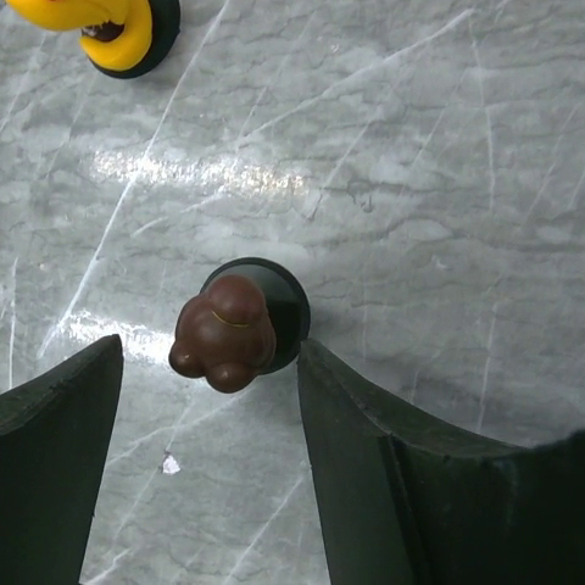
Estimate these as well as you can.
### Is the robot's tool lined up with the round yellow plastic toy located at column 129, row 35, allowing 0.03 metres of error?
no

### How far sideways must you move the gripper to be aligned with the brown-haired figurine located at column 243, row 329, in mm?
11 millimetres right

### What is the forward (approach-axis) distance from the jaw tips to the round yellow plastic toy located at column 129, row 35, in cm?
roughly 10.9 centimetres

